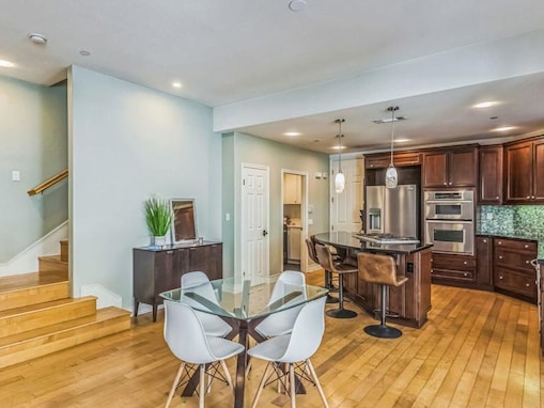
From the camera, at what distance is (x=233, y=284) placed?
316cm

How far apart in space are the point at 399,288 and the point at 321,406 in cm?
210

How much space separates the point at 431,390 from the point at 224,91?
4.03 m

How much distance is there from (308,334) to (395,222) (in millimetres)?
5047

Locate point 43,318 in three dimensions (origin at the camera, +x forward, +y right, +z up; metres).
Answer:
(3.52, -2.28, -1.15)

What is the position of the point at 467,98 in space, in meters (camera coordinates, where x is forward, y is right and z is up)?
(3.94, 2.12, 1.14)

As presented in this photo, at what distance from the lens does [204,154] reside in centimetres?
555

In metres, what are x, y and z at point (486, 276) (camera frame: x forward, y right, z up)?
(5.84, 3.47, -1.17)

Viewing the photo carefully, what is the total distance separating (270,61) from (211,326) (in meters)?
2.71

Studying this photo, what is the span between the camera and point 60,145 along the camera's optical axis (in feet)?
16.0

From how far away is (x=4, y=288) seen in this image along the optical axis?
146 inches

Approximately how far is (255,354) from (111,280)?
8.92 ft

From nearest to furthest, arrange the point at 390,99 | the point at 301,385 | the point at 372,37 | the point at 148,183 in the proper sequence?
the point at 301,385, the point at 372,37, the point at 390,99, the point at 148,183

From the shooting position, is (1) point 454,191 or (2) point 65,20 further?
(1) point 454,191

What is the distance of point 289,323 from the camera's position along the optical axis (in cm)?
277

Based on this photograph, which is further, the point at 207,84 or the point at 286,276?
the point at 207,84

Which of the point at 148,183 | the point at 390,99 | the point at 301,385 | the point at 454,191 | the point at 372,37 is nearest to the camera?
the point at 301,385

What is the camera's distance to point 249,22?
3007mm

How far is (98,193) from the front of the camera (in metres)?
4.15

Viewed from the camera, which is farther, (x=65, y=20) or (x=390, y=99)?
(x=390, y=99)

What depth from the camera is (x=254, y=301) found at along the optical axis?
2.66 m

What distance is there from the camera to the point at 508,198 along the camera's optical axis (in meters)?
5.83

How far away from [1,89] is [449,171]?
21.9ft
